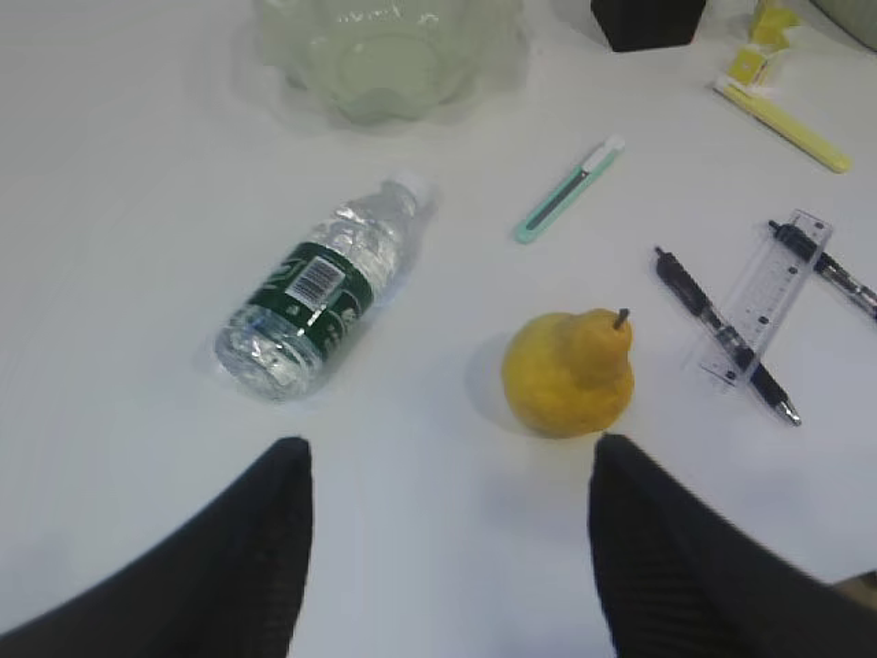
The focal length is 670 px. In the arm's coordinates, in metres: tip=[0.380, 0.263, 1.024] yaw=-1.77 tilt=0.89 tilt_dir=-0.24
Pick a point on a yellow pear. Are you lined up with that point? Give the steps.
Yellow pear: pixel (567, 376)
Spot straight below the gripper: (411, 625)
Gap right in the picture ≈ 0.077 m
Gap up in the picture ≈ 0.117 m
Picture right, in the arm's axes = (cos(yaw), sin(yaw)) = (cos(-1.77), sin(-1.77)) = (-0.198, -0.980)
Picture up, in the arm's axes = (-sin(yaw), cos(yaw)) = (0.980, -0.198)
Move = gap right × picture right + gap up × picture up = 0.077 × (-0.198, -0.980) + 0.117 × (0.980, -0.198) = (0.099, -0.099) m
New position = tip + move = (0.380, 0.263) + (0.099, -0.099) = (0.479, 0.164) m
Distance to move = √(0.099² + (-0.099)²) = 0.140 m
Lined up (within 0.02 m)? 0.140 ≥ 0.02, so no
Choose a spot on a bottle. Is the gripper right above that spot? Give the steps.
Bottle: pixel (278, 342)
Spot straight below the gripper: (411, 625)
Gap right in the picture ≈ -0.081 m
Gap up in the picture ≈ 0.138 m
Picture right, in the arm's axes = (cos(yaw), sin(yaw)) = (cos(-1.77), sin(-1.77)) = (-0.198, -0.980)
Picture up, in the arm's axes = (-sin(yaw), cos(yaw)) = (0.980, -0.198)
Move = gap right × picture right + gap up × picture up = -0.081 × (-0.198, -0.980) + 0.138 × (0.980, -0.198) = (0.151, 0.052) m
New position = tip + move = (0.380, 0.263) + (0.151, 0.052) = (0.531, 0.315) m
Distance to move = √(0.151² + 0.052²) = 0.160 m
Lined up (within 0.02 m)? 0.160 ≥ 0.02, so no
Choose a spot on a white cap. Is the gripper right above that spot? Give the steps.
White cap: pixel (413, 181)
Spot straight below the gripper: (411, 625)
Gap right in the picture ≈ -0.010 m
Gap up in the picture ≈ 0.270 m
Picture right, in the arm's axes = (cos(yaw), sin(yaw)) = (cos(-1.77), sin(-1.77)) = (-0.198, -0.980)
Picture up, in the arm's axes = (-sin(yaw), cos(yaw)) = (0.980, -0.198)
Move = gap right × picture right + gap up × picture up = -0.010 × (-0.198, -0.980) + 0.270 × (0.980, -0.198) = (0.267, -0.044) m
New position = tip + move = (0.380, 0.263) + (0.267, -0.044) = (0.647, 0.219) m
Distance to move = √(0.267² + (-0.044)²) = 0.271 m
Lined up (within 0.02 m)? 0.271 ≥ 0.02, so no
